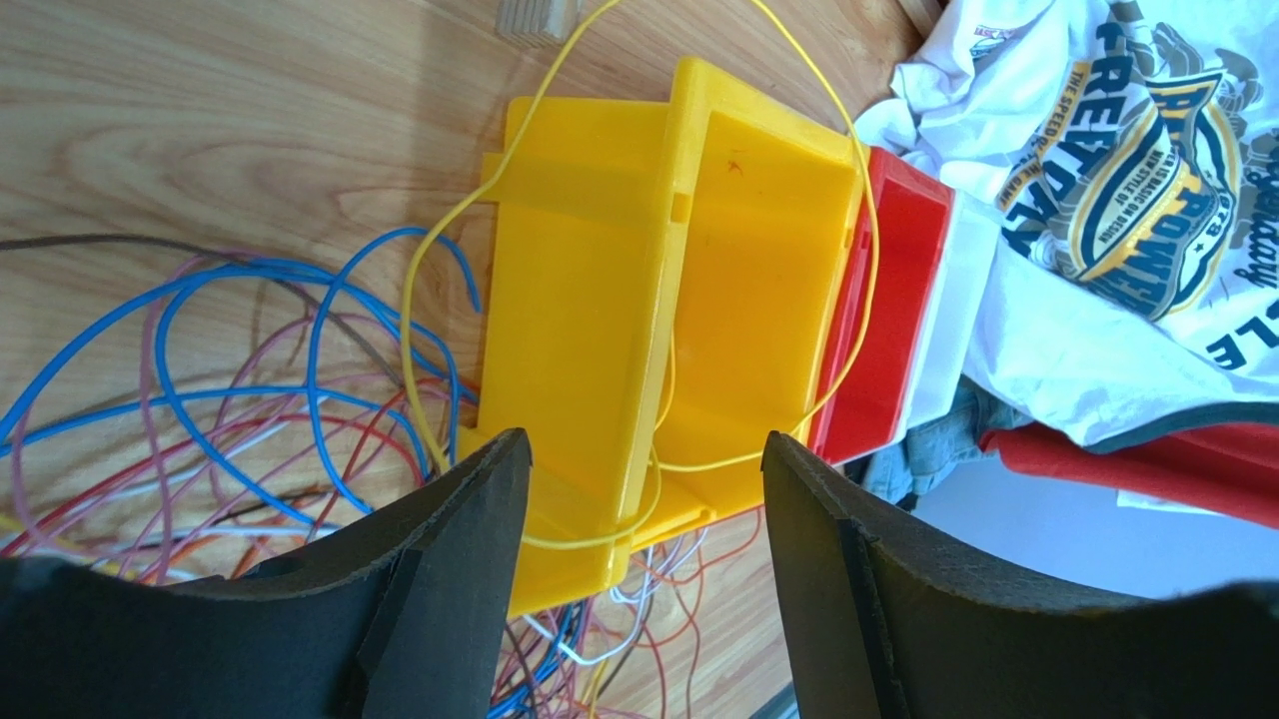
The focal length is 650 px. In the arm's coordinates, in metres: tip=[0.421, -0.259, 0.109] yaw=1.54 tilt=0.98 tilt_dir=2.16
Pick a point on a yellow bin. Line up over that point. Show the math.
Yellow bin: at (681, 201)
Going straight down, the gripper lands at: (417, 354)
Error right in the image ≈ 0.028 m
Error up in the image ≈ 0.052 m
Image right, in the arm's axes = (cos(yaw), sin(yaw)) = (cos(1.54), sin(1.54)) = (0.031, 1.000)
Image up, in the arm's axes = (-sin(yaw), cos(yaw)) = (-1.000, 0.031)
Move = error right × image right + error up × image up = 0.028 × (0.031, 1.000) + 0.052 × (-1.000, 0.031) = (-0.051, 0.030) m
Target = tip + move = (0.421, -0.259) + (-0.051, 0.030) = (0.370, -0.229) m
Distance to move = √((-0.051)² + 0.030²) = 0.059 m
Lined up to begin with (within 0.02 m)? 0.059 ≥ 0.02, so no
